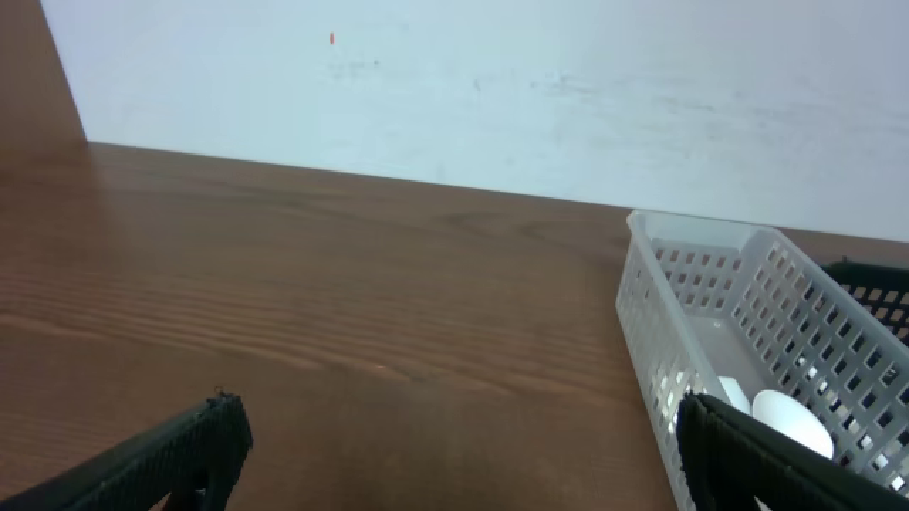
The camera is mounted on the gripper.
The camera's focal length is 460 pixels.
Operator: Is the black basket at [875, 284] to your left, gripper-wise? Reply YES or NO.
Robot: NO
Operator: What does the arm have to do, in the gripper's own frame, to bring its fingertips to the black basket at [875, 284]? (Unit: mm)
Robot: right: 325 millimeters, then down: 104 millimeters, then forward: 240 millimeters
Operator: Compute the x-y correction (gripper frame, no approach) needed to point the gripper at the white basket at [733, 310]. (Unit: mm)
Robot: right: 244 millimeters, then down: 150 millimeters
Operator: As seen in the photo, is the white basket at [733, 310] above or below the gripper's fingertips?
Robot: above
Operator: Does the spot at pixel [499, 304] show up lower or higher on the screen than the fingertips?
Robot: higher
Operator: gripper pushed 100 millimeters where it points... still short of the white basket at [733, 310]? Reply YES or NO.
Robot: YES
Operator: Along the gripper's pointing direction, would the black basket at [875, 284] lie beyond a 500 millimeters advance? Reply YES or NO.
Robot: NO
